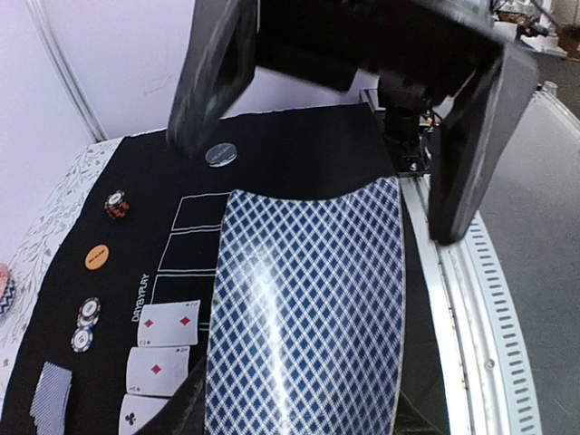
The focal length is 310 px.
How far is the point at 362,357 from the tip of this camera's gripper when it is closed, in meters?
0.03

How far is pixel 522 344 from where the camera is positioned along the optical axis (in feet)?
0.84

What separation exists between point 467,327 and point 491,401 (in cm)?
9.0

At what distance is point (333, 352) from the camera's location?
0.07 m

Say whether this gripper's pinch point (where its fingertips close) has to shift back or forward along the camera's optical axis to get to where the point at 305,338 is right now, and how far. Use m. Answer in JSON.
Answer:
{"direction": "back", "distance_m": 0.019}

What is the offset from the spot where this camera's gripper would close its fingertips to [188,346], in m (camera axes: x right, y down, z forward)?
(-0.116, 0.103, 0.231)

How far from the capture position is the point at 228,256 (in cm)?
9.0

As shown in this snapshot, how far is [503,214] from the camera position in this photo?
380 mm

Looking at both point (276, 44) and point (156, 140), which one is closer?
point (276, 44)

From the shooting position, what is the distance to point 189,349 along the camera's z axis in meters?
0.32

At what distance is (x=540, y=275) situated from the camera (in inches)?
11.99

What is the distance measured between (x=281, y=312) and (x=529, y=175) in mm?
552

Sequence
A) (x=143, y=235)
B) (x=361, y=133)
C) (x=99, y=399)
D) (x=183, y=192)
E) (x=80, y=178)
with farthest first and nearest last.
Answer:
(x=80, y=178), (x=361, y=133), (x=183, y=192), (x=143, y=235), (x=99, y=399)

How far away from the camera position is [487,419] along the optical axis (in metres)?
0.22

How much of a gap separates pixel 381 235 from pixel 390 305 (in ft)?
0.07

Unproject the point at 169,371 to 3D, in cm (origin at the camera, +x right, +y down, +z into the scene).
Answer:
(-13.5, 18.0, 30.5)

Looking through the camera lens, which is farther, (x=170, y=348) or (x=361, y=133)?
(x=361, y=133)

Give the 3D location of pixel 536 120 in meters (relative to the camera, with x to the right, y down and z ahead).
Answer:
(0.568, -0.211, 0.524)

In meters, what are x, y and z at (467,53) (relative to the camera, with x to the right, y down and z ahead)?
(0.075, -0.066, 0.102)

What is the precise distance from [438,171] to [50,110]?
854mm

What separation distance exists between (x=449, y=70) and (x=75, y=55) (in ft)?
2.82

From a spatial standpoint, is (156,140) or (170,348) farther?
(156,140)

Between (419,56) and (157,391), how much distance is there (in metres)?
0.38

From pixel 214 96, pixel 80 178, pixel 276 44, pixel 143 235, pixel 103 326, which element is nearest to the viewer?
pixel 214 96

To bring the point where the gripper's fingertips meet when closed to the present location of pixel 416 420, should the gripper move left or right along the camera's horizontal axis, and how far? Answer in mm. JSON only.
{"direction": "right", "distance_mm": 29}

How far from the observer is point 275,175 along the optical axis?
19.85 inches

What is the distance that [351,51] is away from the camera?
0.12m
